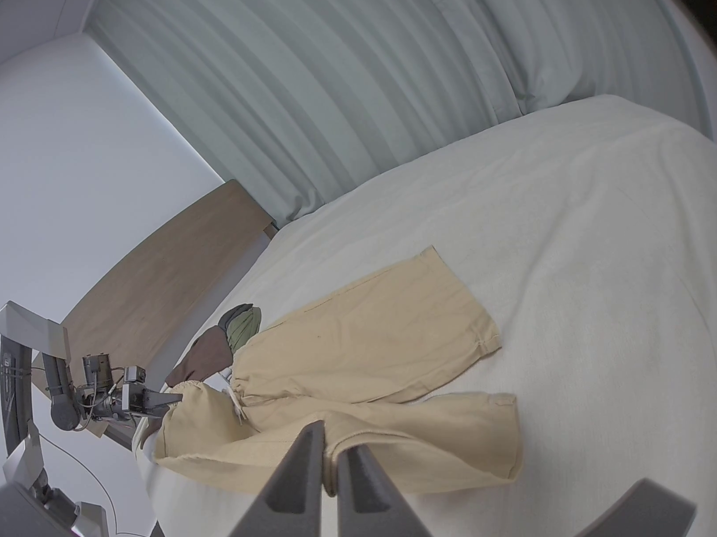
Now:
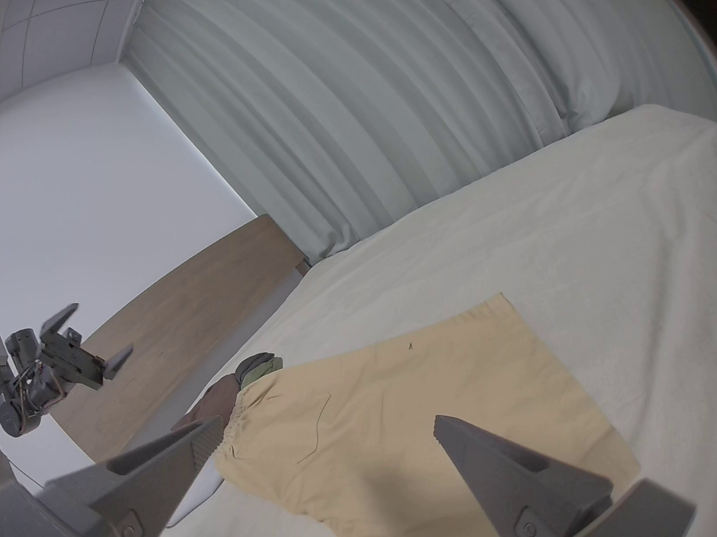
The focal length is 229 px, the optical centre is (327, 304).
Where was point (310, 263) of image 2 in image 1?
[277, 226]
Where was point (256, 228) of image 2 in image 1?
[224, 194]
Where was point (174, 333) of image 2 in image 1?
[153, 298]
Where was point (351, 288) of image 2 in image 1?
[317, 245]
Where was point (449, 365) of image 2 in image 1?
[389, 290]
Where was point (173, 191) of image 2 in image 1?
[141, 160]
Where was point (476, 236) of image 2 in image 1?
[422, 200]
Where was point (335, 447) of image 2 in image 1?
[311, 352]
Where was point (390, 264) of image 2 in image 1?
[351, 224]
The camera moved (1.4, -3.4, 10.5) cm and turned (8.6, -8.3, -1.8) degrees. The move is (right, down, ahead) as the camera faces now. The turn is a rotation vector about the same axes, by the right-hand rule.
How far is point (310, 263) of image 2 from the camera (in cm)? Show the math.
Same point in image 1: (277, 226)
Lens distortion: small
Corrected for the turn = (277, 226) rotated by (-8.6, 8.3, 1.8) degrees = (314, 263)
Disparity in x = 314 - 310 = 4 px, too small to triangulate
Depth by eye ~ 144.1 cm
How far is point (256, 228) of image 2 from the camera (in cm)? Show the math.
Same point in image 1: (224, 194)
Lens distortion: too large to triangulate
Depth by eye ~ 131.0 cm
